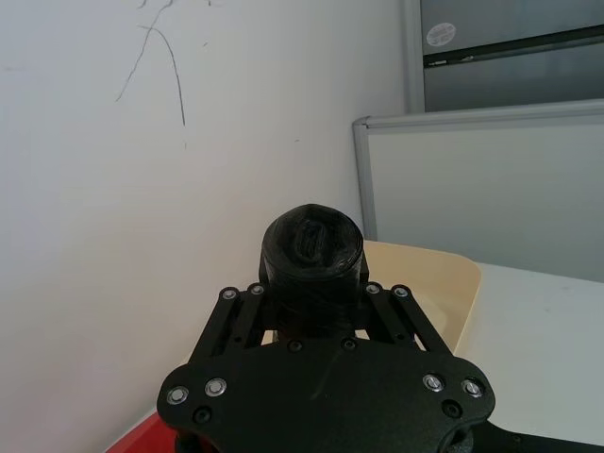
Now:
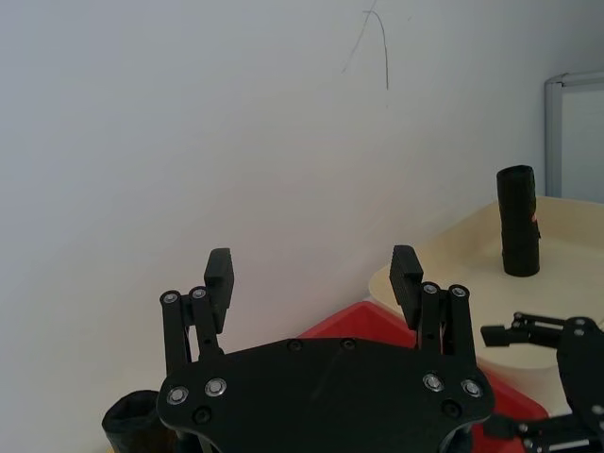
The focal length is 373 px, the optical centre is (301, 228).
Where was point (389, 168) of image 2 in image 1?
[196, 220]
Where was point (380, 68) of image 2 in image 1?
[172, 100]
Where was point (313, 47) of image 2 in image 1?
[63, 63]
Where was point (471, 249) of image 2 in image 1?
hidden
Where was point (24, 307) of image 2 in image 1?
out of view
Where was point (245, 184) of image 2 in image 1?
out of view
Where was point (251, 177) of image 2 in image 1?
out of view
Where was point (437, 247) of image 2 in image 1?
hidden
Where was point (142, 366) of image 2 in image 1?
out of view
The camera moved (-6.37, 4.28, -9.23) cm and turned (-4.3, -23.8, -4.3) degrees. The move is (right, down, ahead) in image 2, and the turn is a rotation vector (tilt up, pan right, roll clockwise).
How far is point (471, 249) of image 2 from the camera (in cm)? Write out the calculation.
Match in image 1: hidden, so can't triangulate
Depth ≈ 63.4 cm
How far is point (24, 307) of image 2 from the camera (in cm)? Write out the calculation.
Match in image 1: out of view, so can't triangulate
Depth ≈ 35.8 cm
